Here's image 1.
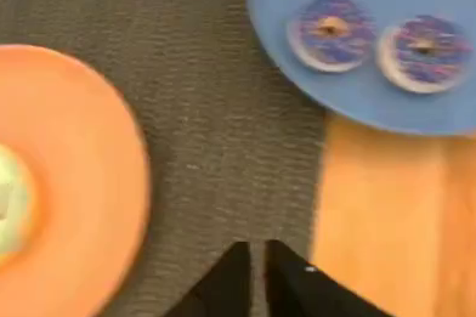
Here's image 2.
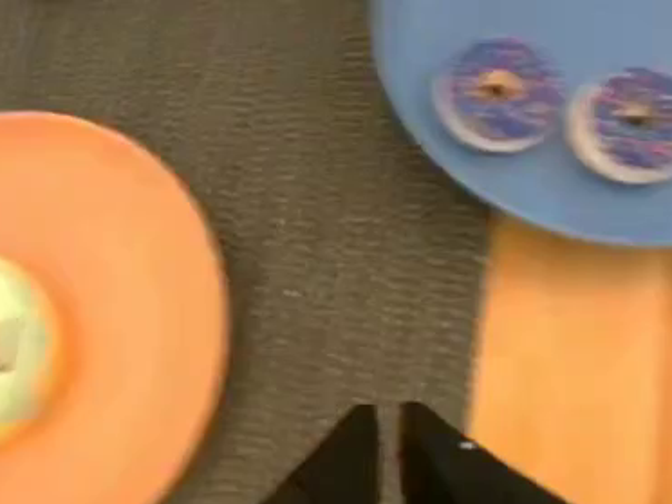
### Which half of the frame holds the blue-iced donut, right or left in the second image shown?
Right.

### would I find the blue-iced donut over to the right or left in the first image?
Right.

